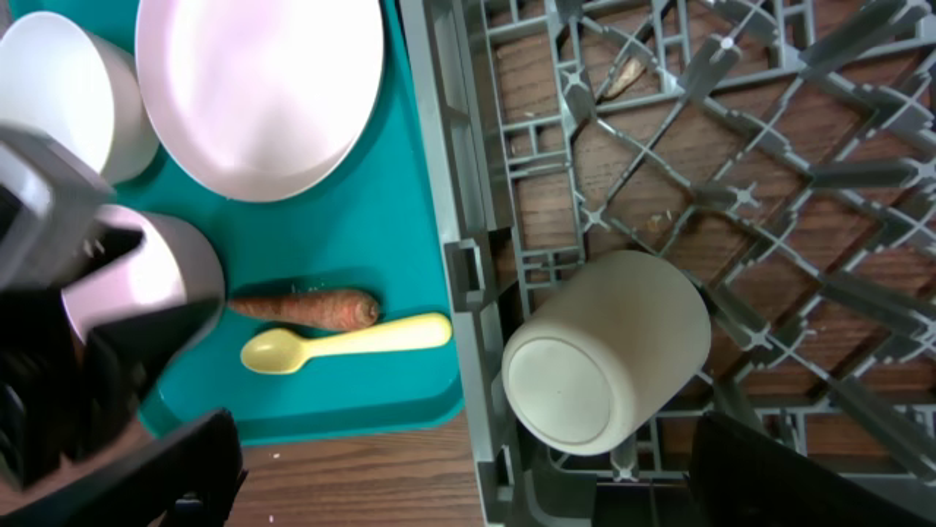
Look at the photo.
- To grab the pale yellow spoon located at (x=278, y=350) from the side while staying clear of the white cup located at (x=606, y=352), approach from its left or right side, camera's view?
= left
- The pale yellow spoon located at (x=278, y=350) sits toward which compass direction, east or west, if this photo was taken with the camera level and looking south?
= east
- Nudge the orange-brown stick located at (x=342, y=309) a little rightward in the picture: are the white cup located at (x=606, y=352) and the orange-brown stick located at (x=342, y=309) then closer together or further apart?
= closer together
